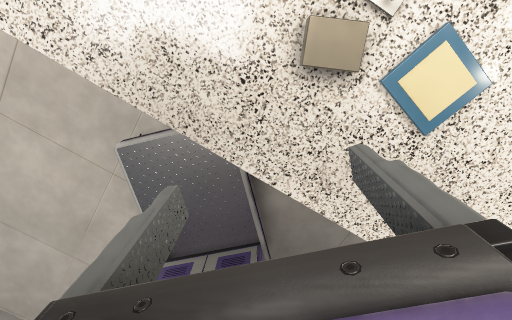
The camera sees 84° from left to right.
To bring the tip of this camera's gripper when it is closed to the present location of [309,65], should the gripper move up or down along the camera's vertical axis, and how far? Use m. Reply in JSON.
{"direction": "up", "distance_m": 0.128}

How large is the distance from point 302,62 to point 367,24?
0.271 feet

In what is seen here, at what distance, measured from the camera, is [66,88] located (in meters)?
1.305

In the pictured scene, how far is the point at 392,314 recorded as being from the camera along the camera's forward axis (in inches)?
1.99

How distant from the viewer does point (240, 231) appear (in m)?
1.291

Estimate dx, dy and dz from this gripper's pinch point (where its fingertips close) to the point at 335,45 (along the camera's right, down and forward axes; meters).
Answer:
(0.087, -0.149, 0.147)

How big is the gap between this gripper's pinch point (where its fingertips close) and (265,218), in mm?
1328

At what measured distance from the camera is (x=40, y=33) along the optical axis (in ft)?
1.202

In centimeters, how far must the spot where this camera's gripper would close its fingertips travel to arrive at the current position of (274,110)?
21.8

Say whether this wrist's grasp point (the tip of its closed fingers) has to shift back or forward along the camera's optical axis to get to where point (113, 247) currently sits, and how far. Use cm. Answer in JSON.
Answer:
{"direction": "back", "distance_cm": 6.1}

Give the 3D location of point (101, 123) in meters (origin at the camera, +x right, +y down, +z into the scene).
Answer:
(-0.735, -0.174, 1.351)

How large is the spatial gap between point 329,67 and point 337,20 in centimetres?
5.1

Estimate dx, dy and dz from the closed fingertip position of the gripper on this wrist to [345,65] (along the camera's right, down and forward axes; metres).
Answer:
(0.101, -0.128, 0.154)

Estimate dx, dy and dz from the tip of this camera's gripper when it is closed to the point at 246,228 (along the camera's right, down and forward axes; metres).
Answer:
(-0.049, 0.295, 1.100)

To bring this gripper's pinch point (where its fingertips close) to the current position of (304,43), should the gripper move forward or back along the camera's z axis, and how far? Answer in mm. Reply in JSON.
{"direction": "forward", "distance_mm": 152}

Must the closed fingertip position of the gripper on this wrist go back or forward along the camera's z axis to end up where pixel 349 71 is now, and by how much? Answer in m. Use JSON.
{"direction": "forward", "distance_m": 0.157}

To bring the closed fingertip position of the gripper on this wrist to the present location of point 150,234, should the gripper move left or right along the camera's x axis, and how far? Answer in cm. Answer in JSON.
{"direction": "left", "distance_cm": 5.7}

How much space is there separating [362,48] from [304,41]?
6.8cm

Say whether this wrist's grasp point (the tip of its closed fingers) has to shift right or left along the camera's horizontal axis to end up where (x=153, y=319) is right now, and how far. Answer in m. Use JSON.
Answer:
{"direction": "left", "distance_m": 0.029}

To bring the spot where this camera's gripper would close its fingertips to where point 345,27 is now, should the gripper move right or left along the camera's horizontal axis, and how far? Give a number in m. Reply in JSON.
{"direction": "right", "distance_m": 0.097}
